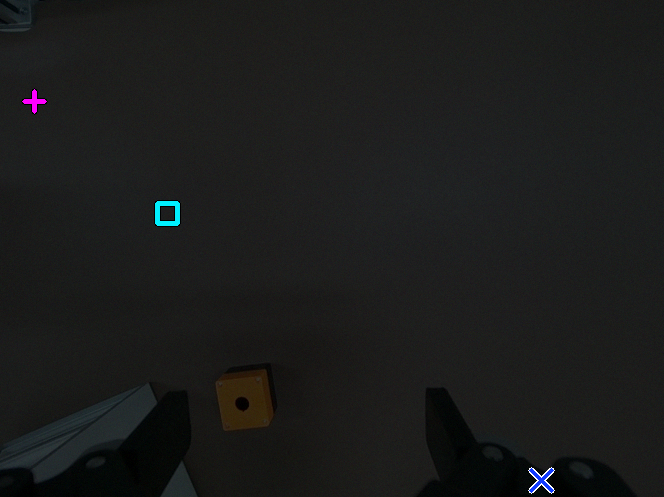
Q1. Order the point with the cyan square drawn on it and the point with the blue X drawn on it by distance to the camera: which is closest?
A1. the point with the blue X drawn on it

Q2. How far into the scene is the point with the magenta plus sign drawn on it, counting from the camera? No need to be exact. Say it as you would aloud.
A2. sixty-six centimetres

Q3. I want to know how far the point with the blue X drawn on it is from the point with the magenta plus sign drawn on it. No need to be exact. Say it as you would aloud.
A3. eighty-four centimetres

